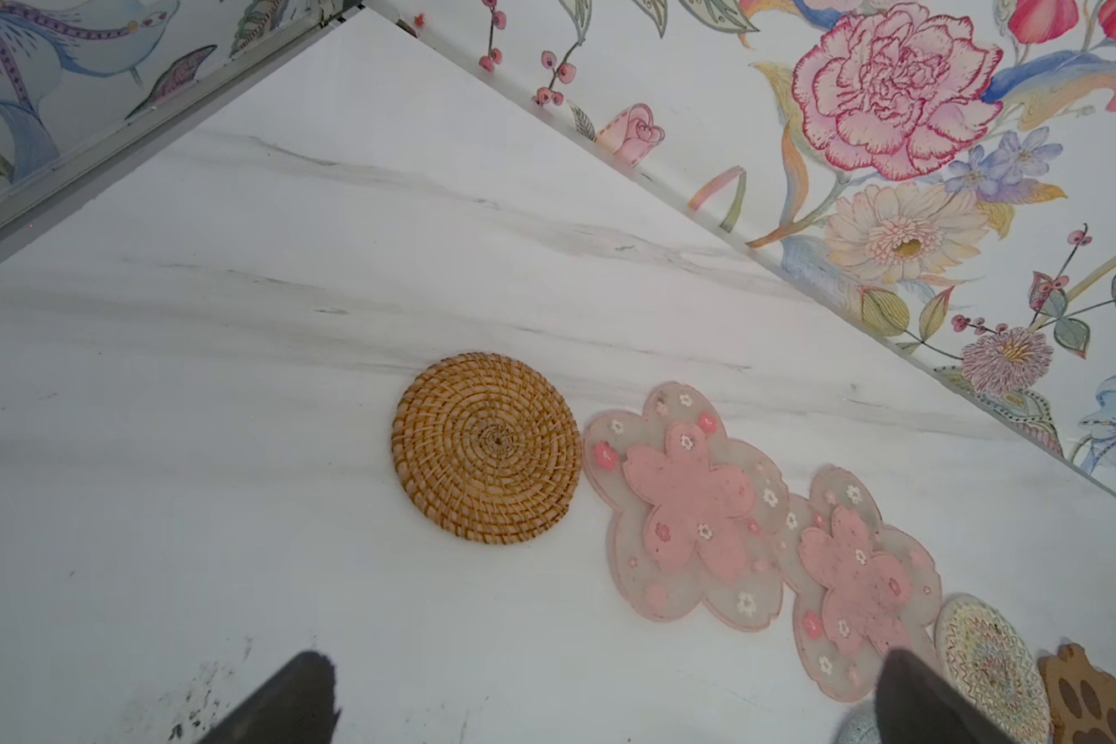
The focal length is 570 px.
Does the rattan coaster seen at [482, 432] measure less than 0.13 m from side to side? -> yes
